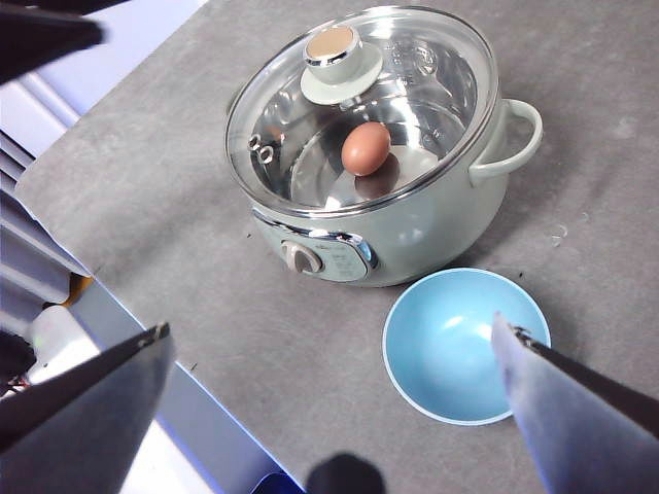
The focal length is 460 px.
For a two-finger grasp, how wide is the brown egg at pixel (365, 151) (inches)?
about 1.7 in
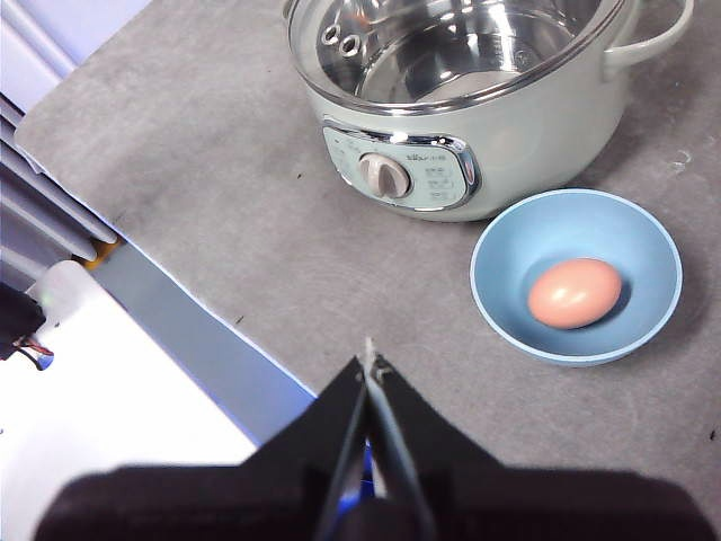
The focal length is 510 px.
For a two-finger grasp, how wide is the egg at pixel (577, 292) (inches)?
about 2.3 in
